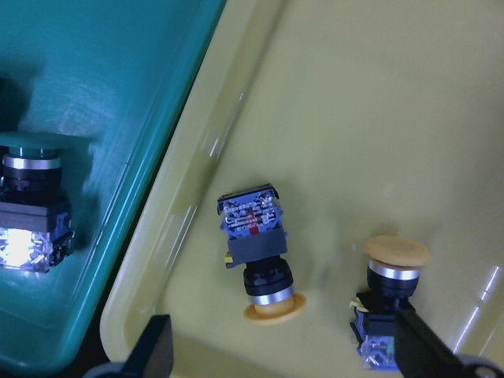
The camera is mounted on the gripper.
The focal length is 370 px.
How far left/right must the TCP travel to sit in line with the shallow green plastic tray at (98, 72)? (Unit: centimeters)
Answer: It comes to 10.6 centimeters left.
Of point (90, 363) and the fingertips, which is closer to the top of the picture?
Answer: The fingertips are nearer the top of the picture than point (90, 363).
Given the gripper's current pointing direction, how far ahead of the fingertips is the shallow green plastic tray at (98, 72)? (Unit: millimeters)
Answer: The shallow green plastic tray at (98, 72): 74 millimeters.
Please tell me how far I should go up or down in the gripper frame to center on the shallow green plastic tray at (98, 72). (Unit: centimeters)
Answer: It's 12.0 centimeters up in the gripper's frame.
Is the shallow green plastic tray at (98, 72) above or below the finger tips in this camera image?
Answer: The shallow green plastic tray at (98, 72) appears above the finger tips in the camera image.
